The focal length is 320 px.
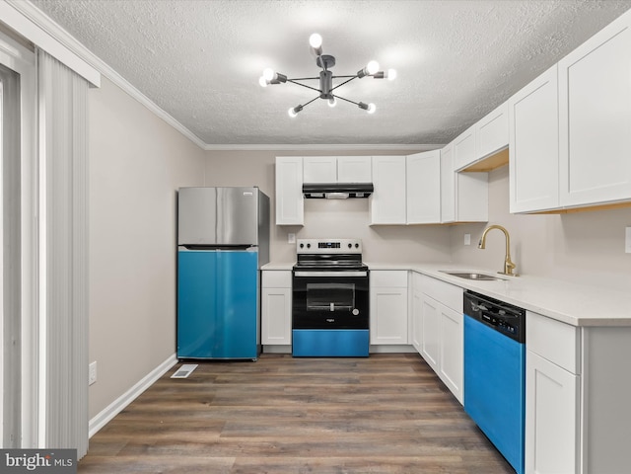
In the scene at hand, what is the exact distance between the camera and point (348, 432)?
1.99m

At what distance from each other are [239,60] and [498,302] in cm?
208

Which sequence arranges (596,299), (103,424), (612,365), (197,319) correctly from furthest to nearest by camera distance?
(197,319)
(103,424)
(596,299)
(612,365)

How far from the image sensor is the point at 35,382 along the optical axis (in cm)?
155

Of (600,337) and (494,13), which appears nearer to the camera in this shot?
(600,337)

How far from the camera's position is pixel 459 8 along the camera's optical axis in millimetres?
1560

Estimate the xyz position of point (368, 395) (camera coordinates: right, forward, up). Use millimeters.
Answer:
(401, 2449, -1203)

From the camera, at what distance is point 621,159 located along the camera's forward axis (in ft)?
4.42

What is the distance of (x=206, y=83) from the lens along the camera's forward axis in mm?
2340

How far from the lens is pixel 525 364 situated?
57.9 inches

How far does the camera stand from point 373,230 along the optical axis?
3.97 metres

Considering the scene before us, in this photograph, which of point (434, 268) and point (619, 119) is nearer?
point (619, 119)

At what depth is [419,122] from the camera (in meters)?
3.16

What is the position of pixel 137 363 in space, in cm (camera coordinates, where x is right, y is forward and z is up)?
(-136, 247, -97)

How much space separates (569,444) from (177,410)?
223 centimetres

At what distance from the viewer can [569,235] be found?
2125 mm

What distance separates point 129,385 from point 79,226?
132cm

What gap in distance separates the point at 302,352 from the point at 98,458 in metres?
1.80

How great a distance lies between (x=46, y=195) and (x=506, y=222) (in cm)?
324

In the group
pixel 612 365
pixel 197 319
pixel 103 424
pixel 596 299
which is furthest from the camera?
pixel 197 319

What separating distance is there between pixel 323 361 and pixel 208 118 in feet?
8.45

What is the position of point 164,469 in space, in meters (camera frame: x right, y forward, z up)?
(-0.79, 1.68, -1.21)

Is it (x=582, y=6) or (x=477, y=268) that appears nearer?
(x=582, y=6)
